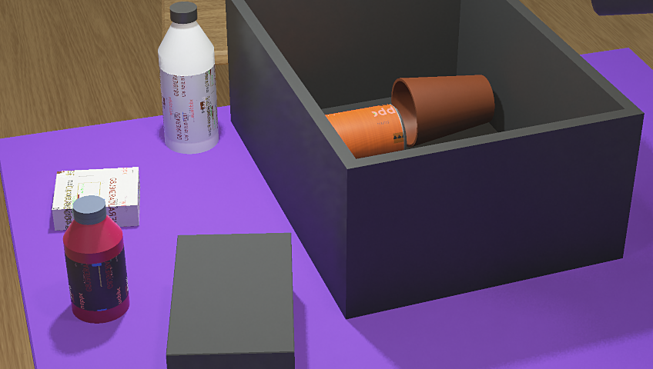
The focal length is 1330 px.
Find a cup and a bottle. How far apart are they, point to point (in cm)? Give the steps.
Cup: pixel (442, 105), depth: about 149.1 cm
Bottle: pixel (188, 84), depth: about 147.4 cm
Gap across the image: about 28.4 cm
Depth gap = 149.1 - 147.4 = 1.7 cm
Distance = sqrt(gap across the image^2 + depth gap^2) = sqrt(28.4^2 + 1.7^2) = 28.5 cm
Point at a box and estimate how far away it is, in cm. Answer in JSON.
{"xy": [102, 184], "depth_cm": 141.7}
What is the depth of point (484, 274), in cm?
129.9
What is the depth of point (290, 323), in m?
1.154
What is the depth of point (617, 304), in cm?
128.9
